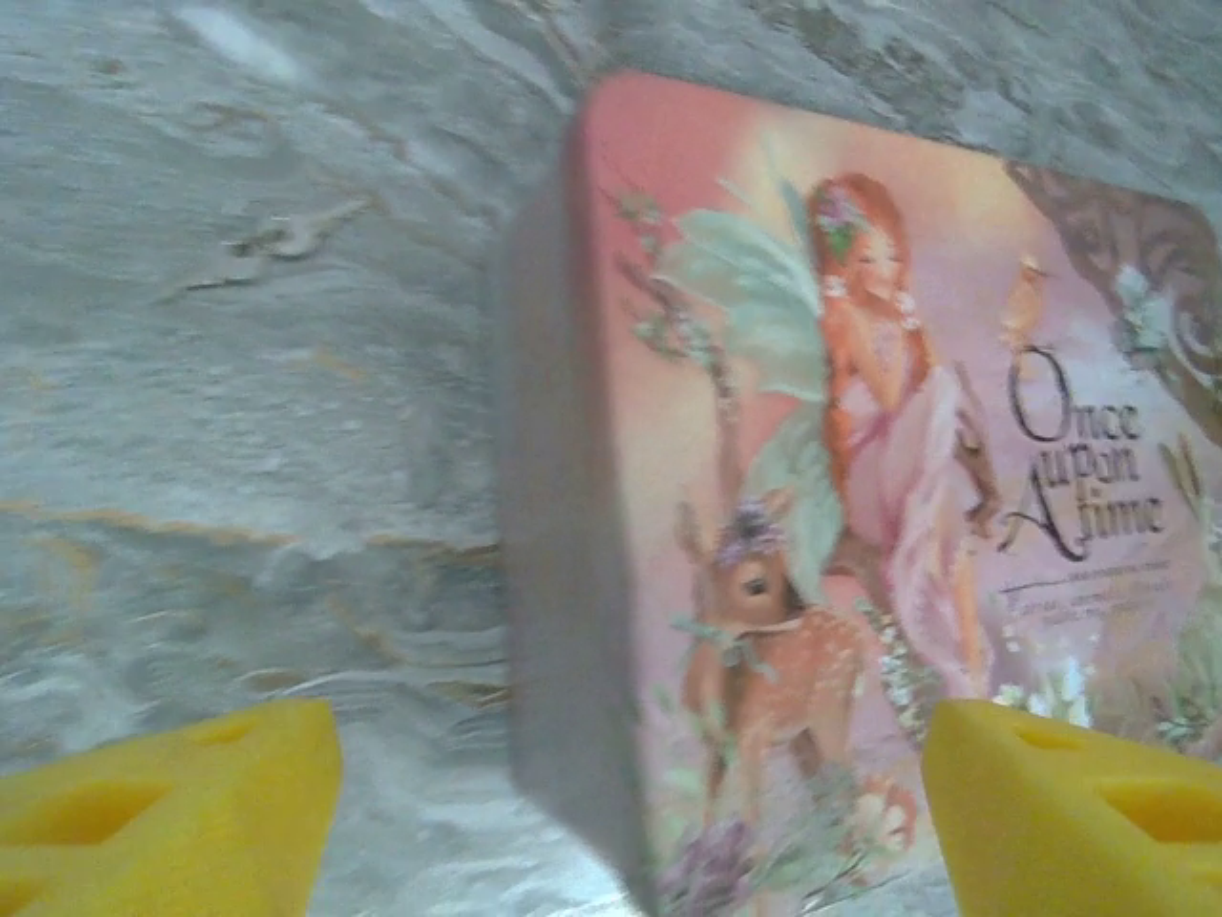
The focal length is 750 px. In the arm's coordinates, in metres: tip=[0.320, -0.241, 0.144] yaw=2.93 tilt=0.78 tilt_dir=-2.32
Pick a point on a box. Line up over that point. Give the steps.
Box: pixel (821, 480)
Where the gripper would land: (421, 670)
Gap right in the picture ~ 0.068 m
Gap up in the picture ~ 0.044 m
Picture right, in the arm's axes = (cos(yaw), sin(yaw)) = (cos(2.93), sin(2.93)) = (-0.978, 0.210)
Picture up, in the arm's axes = (-sin(yaw), cos(yaw)) = (-0.210, -0.978)
Move = gap right * picture right + gap up * picture up = 0.068 * (-0.978, 0.210) + 0.044 * (-0.210, -0.978) = (-0.076, -0.029) m
New position = tip + move = (0.320, -0.241) + (-0.076, -0.029) = (0.244, -0.270) m
Distance to move = sqrt((-0.076)**2 + (-0.029)**2) = 0.081 m
Lined up before the move (within 0.02 m)? 0.081 >= 0.02, so no
